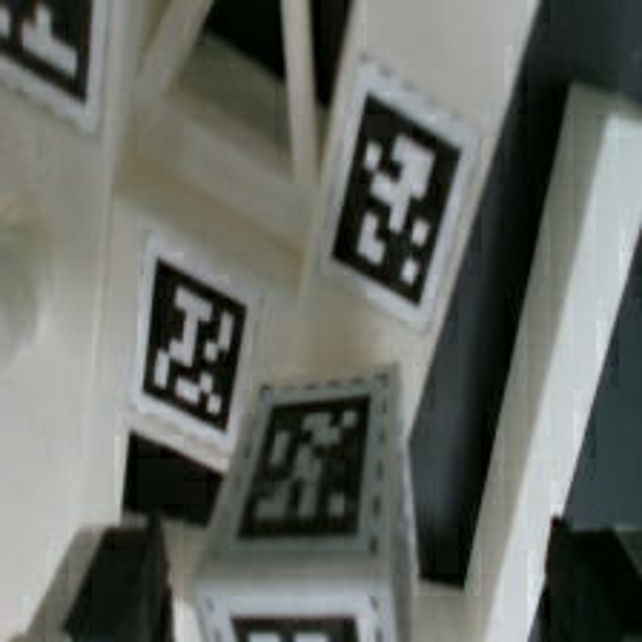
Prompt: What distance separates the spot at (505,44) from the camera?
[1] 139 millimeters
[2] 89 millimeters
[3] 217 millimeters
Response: [2] 89 millimeters

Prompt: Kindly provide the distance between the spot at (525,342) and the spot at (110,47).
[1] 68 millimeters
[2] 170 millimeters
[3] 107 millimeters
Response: [2] 170 millimeters

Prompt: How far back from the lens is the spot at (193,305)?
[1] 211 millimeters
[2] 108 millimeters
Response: [2] 108 millimeters

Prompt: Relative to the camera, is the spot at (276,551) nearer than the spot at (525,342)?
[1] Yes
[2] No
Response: [1] Yes

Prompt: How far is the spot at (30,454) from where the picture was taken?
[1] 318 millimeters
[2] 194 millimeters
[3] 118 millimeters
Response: [3] 118 millimeters

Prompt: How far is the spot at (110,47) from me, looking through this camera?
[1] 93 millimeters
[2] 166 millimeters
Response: [1] 93 millimeters

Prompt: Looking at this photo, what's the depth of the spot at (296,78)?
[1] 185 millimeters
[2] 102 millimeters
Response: [2] 102 millimeters

